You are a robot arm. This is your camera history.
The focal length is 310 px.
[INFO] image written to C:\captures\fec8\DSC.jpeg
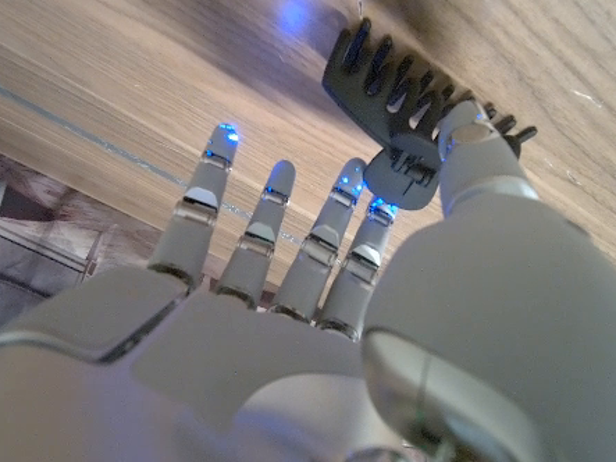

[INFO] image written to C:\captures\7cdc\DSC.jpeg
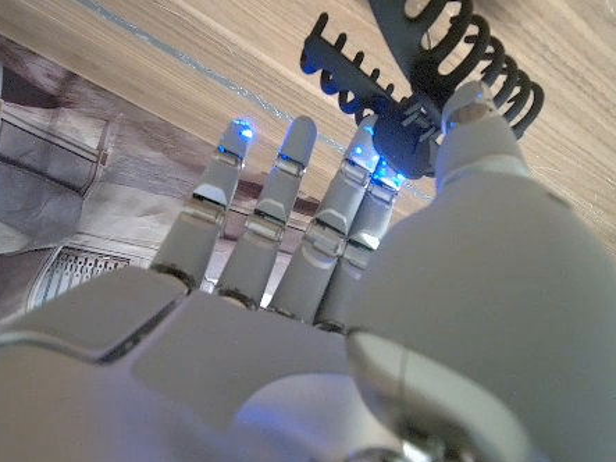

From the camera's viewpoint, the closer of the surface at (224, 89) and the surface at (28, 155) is the surface at (224, 89).
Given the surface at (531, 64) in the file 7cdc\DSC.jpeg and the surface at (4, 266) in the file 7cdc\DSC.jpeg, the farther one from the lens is the surface at (4, 266) in the file 7cdc\DSC.jpeg.
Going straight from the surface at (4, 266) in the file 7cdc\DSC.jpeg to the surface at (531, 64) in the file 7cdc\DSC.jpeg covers 679 mm.
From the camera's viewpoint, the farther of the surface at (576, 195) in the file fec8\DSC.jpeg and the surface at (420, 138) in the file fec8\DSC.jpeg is the surface at (576, 195) in the file fec8\DSC.jpeg.
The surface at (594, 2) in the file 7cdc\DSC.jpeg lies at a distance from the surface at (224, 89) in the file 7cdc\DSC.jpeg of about 320 mm.
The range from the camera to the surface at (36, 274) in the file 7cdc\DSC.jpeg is 458 mm.
